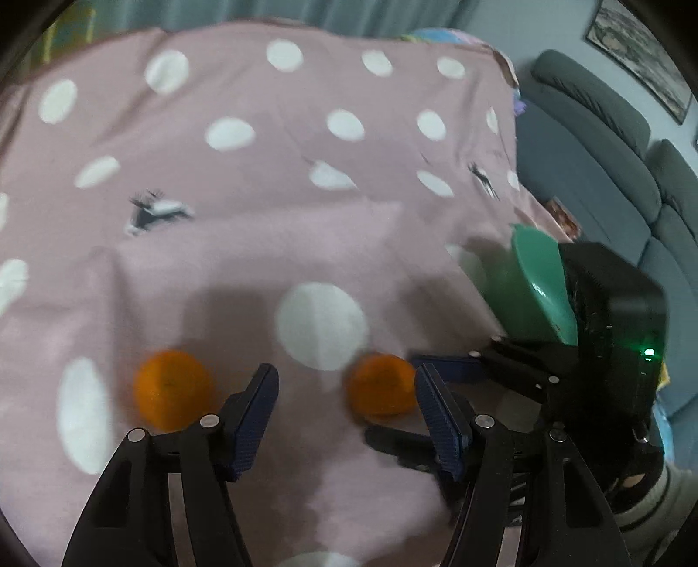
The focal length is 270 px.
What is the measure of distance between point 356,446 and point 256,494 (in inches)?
2.74

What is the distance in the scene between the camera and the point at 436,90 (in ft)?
1.453

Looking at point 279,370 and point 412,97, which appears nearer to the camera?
point 279,370

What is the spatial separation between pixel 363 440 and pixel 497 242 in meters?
0.336

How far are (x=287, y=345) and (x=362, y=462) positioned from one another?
93mm

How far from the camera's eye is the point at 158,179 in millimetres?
232

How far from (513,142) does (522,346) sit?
0.682 m

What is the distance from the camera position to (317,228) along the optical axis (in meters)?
0.225

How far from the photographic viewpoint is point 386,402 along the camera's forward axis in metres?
0.144

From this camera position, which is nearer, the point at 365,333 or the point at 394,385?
the point at 394,385

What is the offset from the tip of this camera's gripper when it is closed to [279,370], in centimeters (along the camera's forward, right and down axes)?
(3.7, -4.3, 1.3)

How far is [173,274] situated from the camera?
163 mm

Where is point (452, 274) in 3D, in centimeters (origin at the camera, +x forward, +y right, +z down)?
(23.0, 9.6, -2.1)

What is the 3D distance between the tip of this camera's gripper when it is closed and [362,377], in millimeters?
28

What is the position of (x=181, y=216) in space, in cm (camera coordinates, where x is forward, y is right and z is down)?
(21.0, -15.4, -7.6)

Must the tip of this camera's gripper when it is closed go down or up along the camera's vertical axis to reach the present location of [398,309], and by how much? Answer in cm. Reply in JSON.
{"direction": "up", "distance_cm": 2.5}

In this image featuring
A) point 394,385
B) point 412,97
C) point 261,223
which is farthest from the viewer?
point 412,97

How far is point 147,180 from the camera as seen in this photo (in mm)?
226

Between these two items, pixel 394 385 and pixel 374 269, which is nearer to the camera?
pixel 394 385

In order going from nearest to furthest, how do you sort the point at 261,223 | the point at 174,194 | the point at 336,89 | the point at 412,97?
1. the point at 261,223
2. the point at 174,194
3. the point at 336,89
4. the point at 412,97

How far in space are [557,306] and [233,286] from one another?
39.5 centimetres

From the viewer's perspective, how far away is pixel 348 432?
0.156 metres

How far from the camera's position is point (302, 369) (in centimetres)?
17.3

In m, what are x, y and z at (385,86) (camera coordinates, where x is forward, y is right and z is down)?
(0.415, 0.079, -0.427)

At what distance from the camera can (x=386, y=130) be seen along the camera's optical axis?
1.422 feet

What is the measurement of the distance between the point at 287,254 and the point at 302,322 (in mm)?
58

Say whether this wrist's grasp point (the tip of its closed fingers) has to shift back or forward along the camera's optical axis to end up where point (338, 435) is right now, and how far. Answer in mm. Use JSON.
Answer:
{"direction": "forward", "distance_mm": 22}
